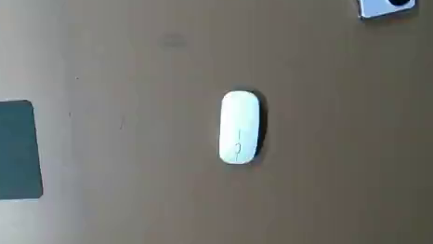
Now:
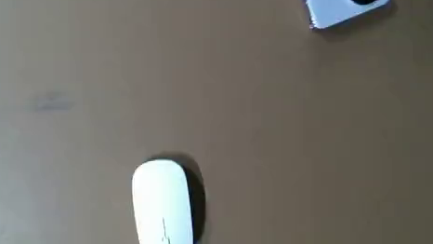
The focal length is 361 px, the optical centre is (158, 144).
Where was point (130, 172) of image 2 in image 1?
[220, 96]
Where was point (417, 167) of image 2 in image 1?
[416, 123]
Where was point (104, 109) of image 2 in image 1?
[211, 51]
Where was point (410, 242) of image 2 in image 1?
[403, 176]
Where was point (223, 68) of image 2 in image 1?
[295, 35]
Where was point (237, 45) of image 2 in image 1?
[308, 21]
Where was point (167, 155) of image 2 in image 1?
[248, 89]
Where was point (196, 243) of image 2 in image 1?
[257, 153]
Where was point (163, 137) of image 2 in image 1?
[247, 76]
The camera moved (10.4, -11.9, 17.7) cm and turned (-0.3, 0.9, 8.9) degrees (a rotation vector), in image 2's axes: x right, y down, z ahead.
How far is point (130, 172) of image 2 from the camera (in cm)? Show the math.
Match in image 1: (220, 96)
Lens distortion: small
Corrected for the turn = (220, 96) rotated by (0.3, -0.9, -8.9) degrees = (206, 86)
Shift in y = 86 - 172 = -86 px
Pixels from centre = 86 - 144 = -58 px
Depth = (focal length * move down - pixels from centre * move ahead) / shift = (361 * (-11.9) - (-58) * 17.7) / (-86) = (-4295.9 - (-1026.6)) / (-86) = -3269.3 / (-86) = 38.0 cm
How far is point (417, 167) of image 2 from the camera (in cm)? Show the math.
Match in image 1: (416, 123)
Lens distortion: small
Corrected for the turn = (416, 123) rotated by (0.3, -0.9, -8.9) degrees = (401, 83)
Shift in y = 83 - 167 = -84 px
Pixels from centre = 83 - 144 = -61 px
Depth = (focal length * move down - pixels from centre * move ahead) / shift = (361 * (-11.9) - (-61) * 17.7) / (-84) = (-4295.9 - (-1079.7)) / (-84) = -3216.2 / (-84) = 38.3 cm
